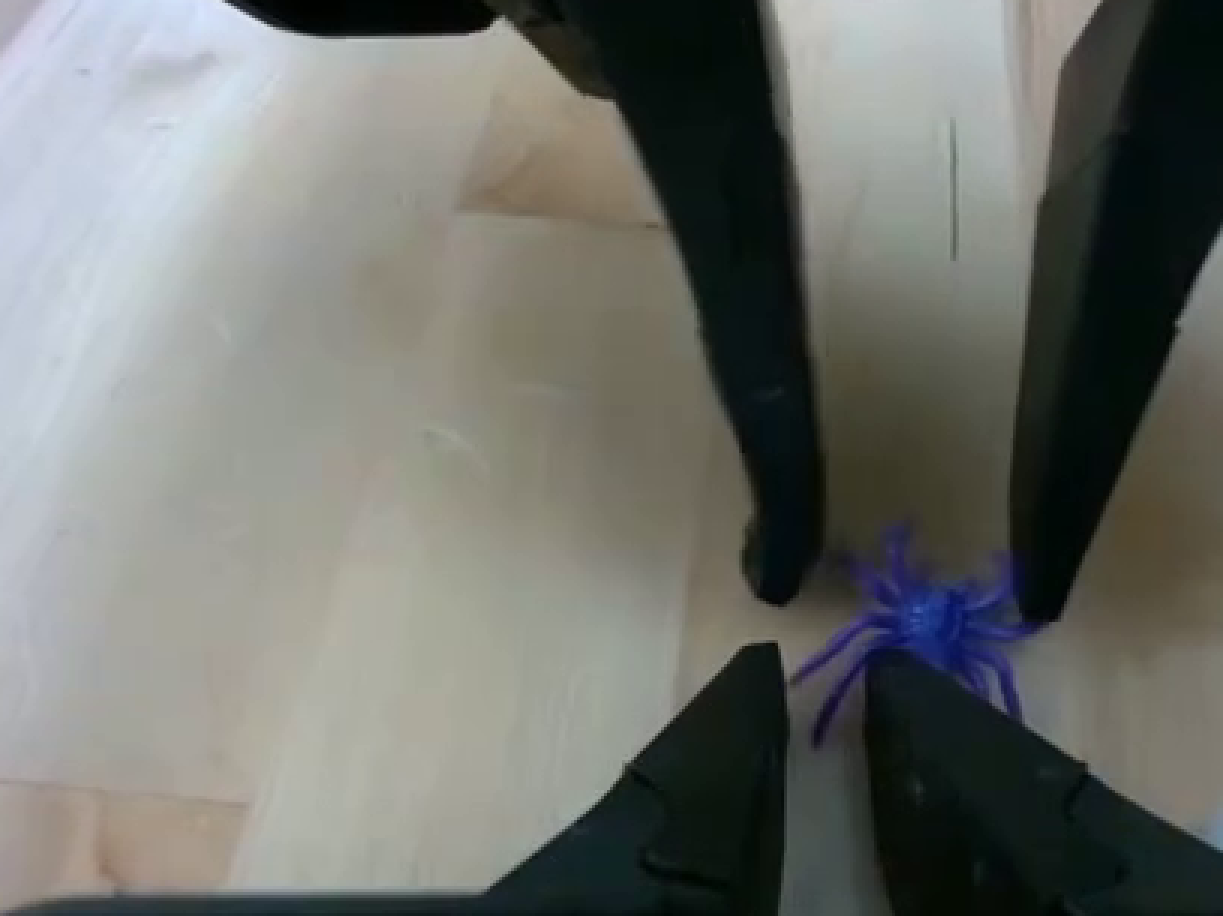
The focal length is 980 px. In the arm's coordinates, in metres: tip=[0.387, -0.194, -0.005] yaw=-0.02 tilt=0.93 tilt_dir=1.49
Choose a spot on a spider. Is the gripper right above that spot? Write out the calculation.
Spider: at (933, 617)
Where the gripper would land: (825, 699)
Gap right in the image ≈ 0.013 m
Gap up in the image ≈ 0.010 m
Image right, in the arm's axes = (cos(yaw), sin(yaw)) = (cos(-0.02), sin(-0.02)) = (1.000, -0.020)
Image up, in the arm's axes = (-sin(yaw), cos(yaw)) = (0.020, 1.000)
Move = gap right × image right + gap up × image up = 0.013 × (1.000, -0.020) + 0.010 × (0.020, 1.000) = (0.013, 0.010) m
Goal = tip + move = (0.387, -0.194) + (0.013, 0.010) = (0.400, -0.184) m
Distance to move = √(0.013² + 0.010²) = 0.016 m
Lined up (within 0.02 m)? 0.016 < 0.02, so yes
